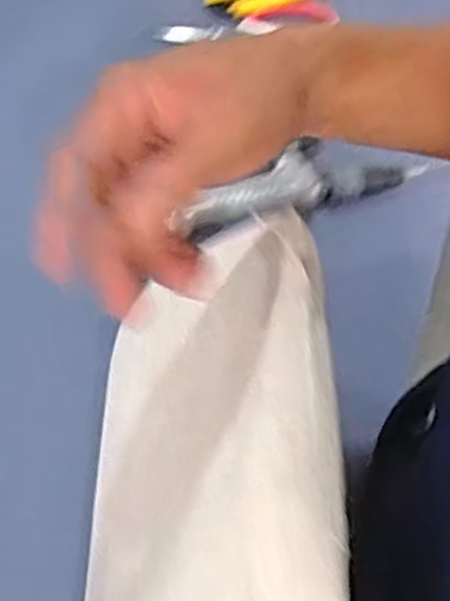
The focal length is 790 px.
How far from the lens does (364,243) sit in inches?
27.84

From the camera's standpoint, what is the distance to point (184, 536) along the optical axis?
1.329 feet

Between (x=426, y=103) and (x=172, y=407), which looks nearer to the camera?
(x=426, y=103)

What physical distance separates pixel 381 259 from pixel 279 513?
0.393m

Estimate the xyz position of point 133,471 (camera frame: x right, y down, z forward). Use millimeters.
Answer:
(-56, 104, 480)

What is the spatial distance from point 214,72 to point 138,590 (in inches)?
10.82

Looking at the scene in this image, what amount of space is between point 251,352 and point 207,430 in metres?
0.049

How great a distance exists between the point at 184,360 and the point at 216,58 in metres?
0.190

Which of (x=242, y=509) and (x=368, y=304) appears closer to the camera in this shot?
(x=242, y=509)

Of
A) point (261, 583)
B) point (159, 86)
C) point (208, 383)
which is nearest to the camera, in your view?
point (159, 86)

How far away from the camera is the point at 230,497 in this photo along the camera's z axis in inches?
14.99

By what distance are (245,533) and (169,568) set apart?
63mm

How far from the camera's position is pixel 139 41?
780mm

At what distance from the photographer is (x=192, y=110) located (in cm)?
30.5

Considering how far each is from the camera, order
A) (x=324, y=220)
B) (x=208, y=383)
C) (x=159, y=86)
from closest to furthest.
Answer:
(x=159, y=86) → (x=208, y=383) → (x=324, y=220)

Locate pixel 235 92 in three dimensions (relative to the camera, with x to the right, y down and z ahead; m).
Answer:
(0.004, -0.081, 0.311)

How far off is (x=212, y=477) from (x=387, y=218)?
1.253 ft

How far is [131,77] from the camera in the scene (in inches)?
12.29

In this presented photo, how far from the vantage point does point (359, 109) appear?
360mm

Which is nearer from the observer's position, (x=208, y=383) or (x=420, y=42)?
(x=420, y=42)

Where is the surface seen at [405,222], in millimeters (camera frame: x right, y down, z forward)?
(158, -69, 716)

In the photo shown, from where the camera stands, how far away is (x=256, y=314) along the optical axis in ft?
1.321

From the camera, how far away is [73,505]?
751 millimetres
